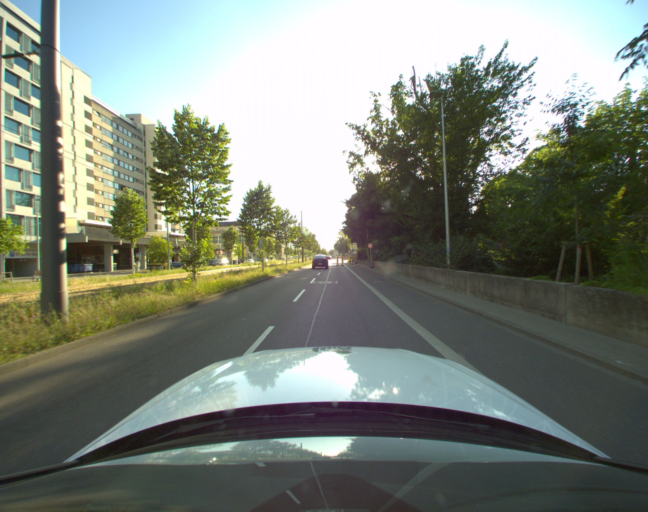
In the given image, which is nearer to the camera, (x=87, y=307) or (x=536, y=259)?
(x=87, y=307)

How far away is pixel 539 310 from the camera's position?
544 cm

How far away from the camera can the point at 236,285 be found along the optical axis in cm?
1142

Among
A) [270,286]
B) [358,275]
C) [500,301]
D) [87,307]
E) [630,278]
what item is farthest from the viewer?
[358,275]

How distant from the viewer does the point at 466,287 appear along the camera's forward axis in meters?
8.39

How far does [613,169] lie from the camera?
17.1ft

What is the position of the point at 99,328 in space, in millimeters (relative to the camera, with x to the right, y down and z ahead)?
(-4652, 1476, 4932)

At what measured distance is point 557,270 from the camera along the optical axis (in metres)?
7.39

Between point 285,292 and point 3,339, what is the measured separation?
24.3 ft

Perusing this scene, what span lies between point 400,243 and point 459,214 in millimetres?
8347

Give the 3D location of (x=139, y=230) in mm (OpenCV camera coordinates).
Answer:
(-16399, -2029, 20988)

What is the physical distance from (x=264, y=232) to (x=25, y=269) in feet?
131

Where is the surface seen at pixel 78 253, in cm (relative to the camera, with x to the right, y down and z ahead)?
(-4254, -21, 4130)

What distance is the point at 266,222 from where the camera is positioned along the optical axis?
782 inches

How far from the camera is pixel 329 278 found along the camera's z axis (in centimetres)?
1725

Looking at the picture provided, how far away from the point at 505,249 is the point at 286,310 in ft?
28.2

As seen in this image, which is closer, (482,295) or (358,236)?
(482,295)

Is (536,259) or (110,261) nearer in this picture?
(536,259)

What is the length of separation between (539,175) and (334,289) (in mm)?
7904

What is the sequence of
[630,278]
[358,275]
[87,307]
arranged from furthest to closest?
[358,275], [87,307], [630,278]

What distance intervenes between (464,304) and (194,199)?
1082cm

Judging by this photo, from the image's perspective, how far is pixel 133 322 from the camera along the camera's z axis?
535 centimetres

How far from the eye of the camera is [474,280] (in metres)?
7.96
